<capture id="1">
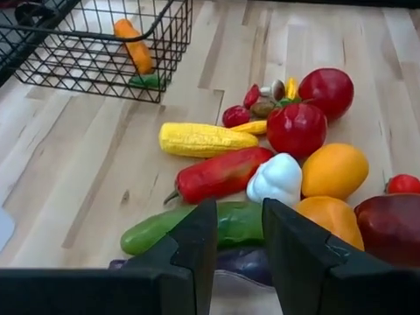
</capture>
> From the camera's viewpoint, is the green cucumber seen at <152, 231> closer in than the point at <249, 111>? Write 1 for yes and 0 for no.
1
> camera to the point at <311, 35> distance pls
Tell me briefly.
Somewhere near 19.7 inches.
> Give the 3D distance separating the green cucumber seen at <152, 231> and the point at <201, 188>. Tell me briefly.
Somewhere around 2.6 inches.
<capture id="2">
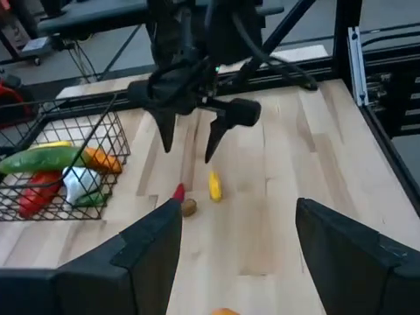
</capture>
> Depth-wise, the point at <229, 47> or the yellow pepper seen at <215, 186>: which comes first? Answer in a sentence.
The point at <229, 47> is closer.
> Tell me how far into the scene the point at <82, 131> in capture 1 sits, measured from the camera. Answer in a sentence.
I'd estimate 15.5 inches.
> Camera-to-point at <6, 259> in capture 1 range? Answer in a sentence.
I'd estimate 11.5 inches.
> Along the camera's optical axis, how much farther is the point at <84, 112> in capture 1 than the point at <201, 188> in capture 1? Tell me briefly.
Around 4.5 inches deeper.
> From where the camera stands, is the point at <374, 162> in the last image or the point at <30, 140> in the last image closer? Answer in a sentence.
The nearer one is the point at <374, 162> in the last image.
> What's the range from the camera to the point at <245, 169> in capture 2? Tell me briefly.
Somewhere near 18.6 inches.
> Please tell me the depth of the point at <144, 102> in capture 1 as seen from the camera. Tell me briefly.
About 16.5 inches.
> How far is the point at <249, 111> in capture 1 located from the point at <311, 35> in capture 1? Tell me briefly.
Roughly 8.8 inches.
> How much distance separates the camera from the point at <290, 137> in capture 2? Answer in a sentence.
The camera is 19.9 inches from the point at <290, 137> in capture 2.
